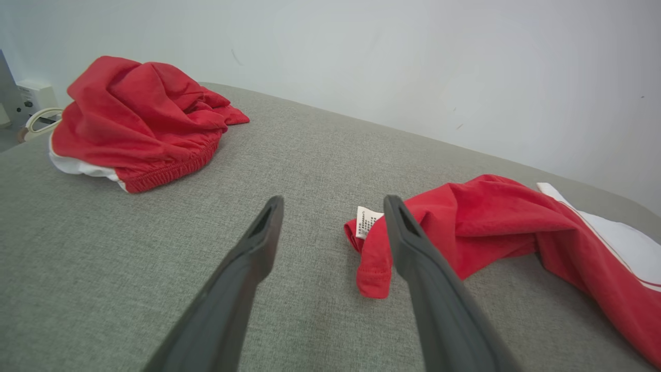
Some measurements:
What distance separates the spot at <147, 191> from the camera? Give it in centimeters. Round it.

20

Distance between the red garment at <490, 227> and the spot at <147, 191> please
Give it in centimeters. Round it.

28

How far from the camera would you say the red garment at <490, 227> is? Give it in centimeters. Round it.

20

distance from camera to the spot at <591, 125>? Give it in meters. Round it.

0.57

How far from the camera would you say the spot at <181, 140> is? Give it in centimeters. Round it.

21

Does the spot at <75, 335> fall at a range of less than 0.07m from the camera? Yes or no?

No

